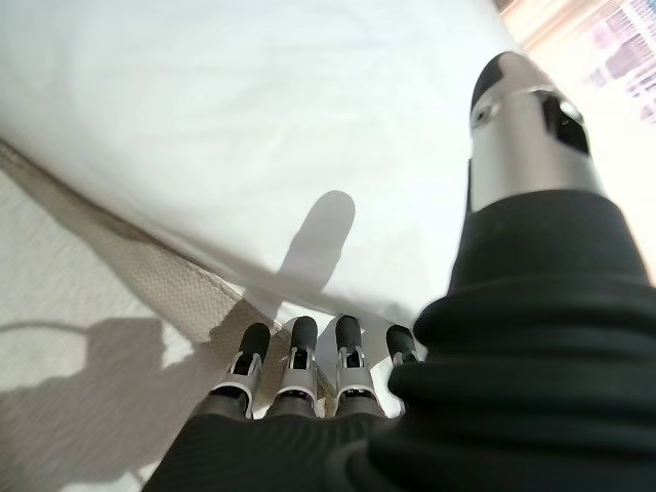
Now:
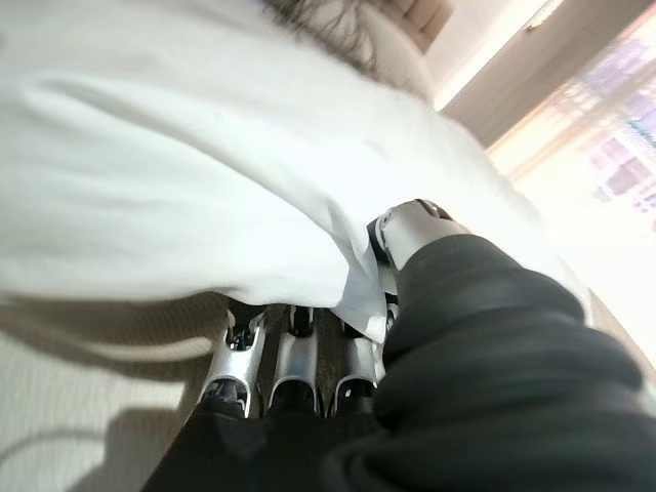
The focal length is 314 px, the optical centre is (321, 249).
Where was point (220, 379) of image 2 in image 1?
on the gripper
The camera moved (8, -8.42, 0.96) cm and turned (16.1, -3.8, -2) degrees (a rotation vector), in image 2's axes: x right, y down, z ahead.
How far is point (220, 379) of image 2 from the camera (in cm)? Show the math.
Match in image 1: it moves with the camera, so can't triangulate
Estimated depth ≈ 8.4 cm
